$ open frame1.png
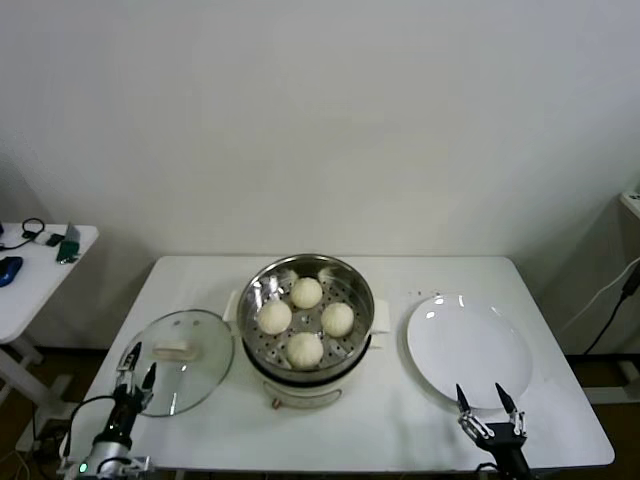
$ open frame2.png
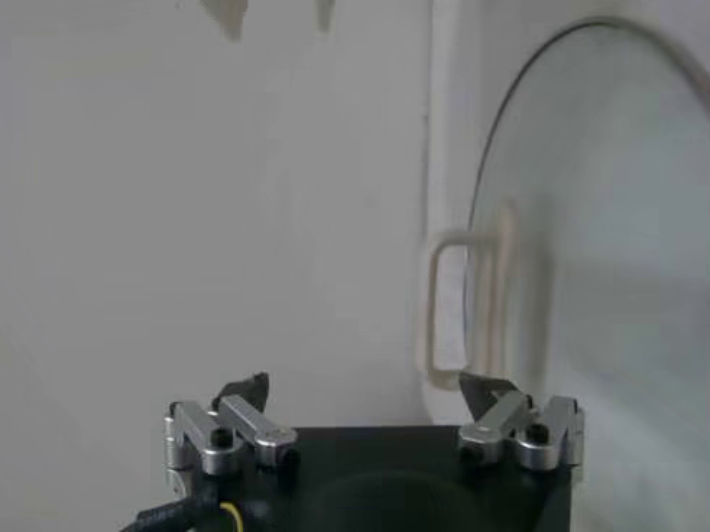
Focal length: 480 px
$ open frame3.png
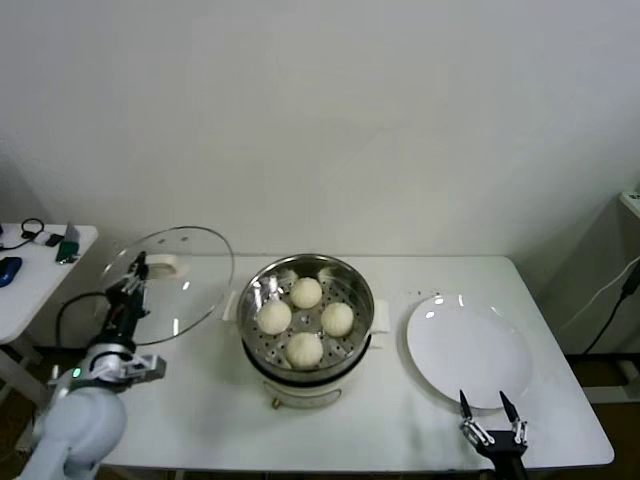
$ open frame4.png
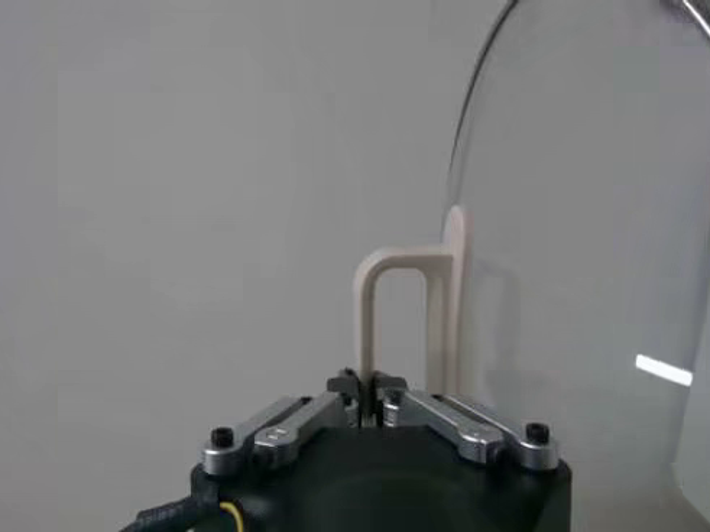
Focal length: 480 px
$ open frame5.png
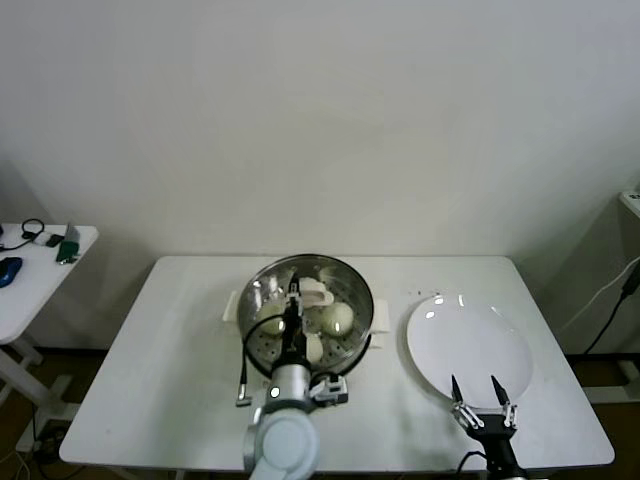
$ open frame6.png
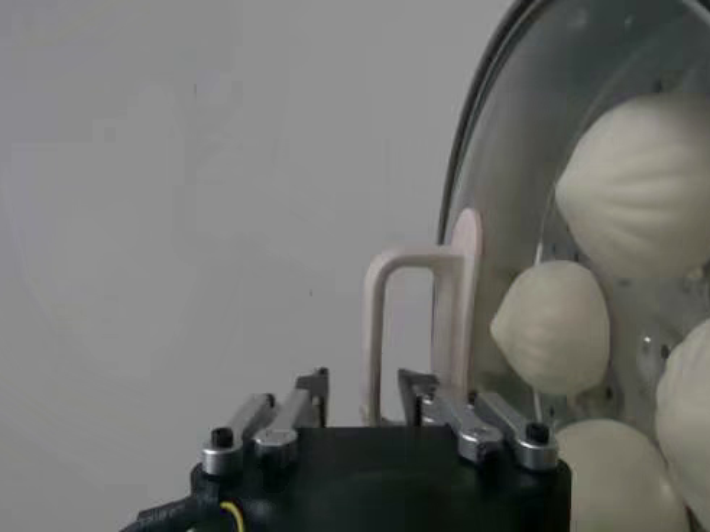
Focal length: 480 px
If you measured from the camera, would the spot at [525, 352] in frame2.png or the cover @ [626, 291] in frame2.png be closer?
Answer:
the cover @ [626, 291] in frame2.png
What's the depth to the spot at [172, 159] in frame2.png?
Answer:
Roughly 605 millimetres.
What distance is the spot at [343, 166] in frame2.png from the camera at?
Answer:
Its depth is about 615 millimetres.
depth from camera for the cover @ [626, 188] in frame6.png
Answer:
I'd say 182 millimetres.
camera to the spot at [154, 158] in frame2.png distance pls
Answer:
604 millimetres.
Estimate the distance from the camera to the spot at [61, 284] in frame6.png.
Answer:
548 millimetres.
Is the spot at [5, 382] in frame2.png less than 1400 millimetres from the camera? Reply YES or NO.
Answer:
YES
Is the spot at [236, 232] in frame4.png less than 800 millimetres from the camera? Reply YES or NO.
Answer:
YES
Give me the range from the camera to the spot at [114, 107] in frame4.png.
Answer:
556 millimetres or so.
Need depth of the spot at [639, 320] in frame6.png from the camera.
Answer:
About 233 millimetres from the camera.
